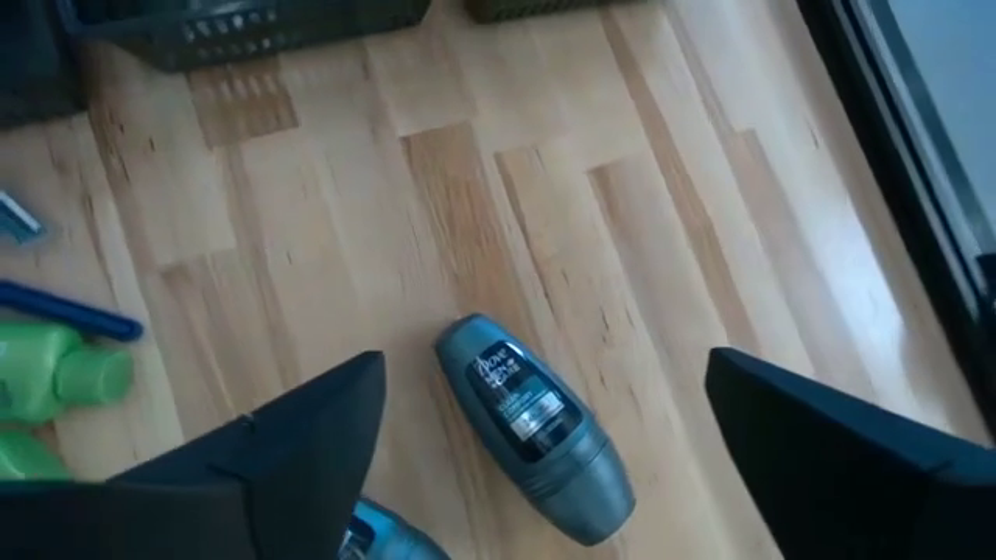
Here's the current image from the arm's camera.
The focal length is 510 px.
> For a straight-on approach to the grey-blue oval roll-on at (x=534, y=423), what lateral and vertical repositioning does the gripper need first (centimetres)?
left 0.0; down 7.0
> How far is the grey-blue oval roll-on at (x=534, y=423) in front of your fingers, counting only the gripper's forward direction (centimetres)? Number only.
7.6
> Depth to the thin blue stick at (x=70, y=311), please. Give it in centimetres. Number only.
20.3
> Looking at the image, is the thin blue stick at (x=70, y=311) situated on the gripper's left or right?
left
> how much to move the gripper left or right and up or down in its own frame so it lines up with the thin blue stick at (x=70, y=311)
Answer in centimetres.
left 18.9; down 2.8
